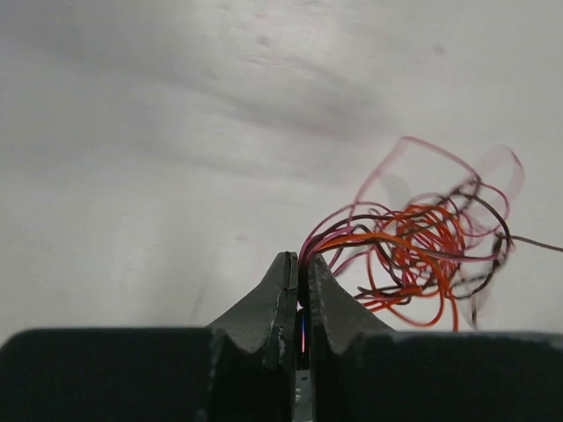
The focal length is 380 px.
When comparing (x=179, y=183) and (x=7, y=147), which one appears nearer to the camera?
(x=7, y=147)

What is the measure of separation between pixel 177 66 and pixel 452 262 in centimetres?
27.4

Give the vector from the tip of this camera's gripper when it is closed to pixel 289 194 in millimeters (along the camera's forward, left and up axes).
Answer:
(87, 4, 30)

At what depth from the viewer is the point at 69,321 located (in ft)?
0.822

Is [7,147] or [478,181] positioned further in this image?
[478,181]

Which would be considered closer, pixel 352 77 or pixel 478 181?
pixel 352 77

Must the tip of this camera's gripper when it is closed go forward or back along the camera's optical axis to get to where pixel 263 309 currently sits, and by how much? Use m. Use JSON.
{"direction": "back", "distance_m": 0.061}

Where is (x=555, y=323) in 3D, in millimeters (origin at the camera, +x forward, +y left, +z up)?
(495, -379, -156)

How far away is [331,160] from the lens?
227 mm

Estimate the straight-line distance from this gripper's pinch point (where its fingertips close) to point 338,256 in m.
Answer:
0.136

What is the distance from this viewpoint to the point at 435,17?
0.622ft

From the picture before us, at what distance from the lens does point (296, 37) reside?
0.589 ft

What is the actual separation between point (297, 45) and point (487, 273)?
0.299 metres

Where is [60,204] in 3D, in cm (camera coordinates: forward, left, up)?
(20.0, 11.2, 0.3)

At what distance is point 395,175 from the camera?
0.248 m

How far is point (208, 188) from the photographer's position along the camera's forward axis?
21.7 cm

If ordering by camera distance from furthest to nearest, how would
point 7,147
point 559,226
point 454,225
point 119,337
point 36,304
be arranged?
point 559,226 → point 454,225 → point 36,304 → point 7,147 → point 119,337

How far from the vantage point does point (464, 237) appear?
311mm

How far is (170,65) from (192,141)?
0.127ft

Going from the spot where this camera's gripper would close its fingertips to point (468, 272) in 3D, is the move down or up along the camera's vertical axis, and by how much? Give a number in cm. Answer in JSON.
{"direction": "down", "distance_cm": 3.7}

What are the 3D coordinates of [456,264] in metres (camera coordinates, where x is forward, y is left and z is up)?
(0.331, -0.158, -0.048)

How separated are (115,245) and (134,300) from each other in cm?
4.8

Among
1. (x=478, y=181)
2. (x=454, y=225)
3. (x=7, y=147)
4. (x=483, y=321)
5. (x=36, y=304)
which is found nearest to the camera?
(x=7, y=147)

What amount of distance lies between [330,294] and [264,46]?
0.129m

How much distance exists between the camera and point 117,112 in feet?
0.590

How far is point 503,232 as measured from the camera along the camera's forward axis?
0.324 meters

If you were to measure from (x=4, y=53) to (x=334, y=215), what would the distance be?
18.6cm
